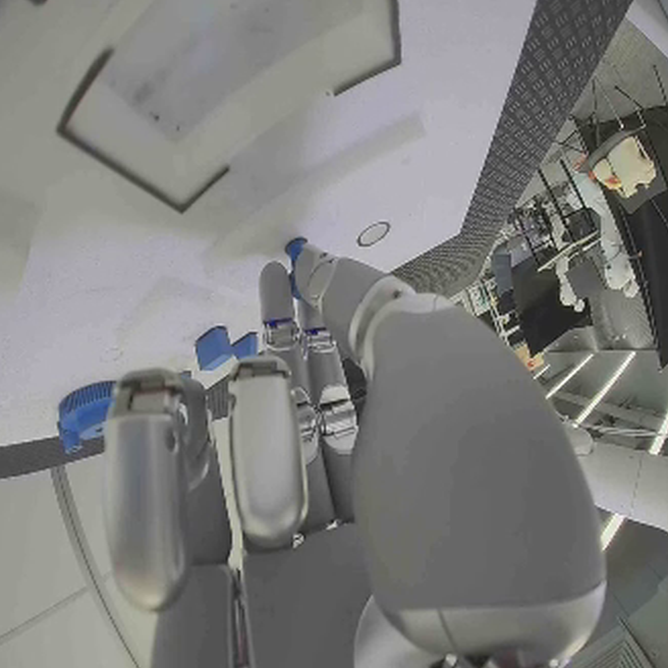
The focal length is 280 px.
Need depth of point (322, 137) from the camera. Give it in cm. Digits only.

8.9

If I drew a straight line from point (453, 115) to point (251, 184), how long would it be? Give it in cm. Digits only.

9.0

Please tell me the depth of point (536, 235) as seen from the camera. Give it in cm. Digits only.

177.9

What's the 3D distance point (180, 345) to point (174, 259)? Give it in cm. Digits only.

8.1

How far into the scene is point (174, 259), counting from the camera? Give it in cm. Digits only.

10.9

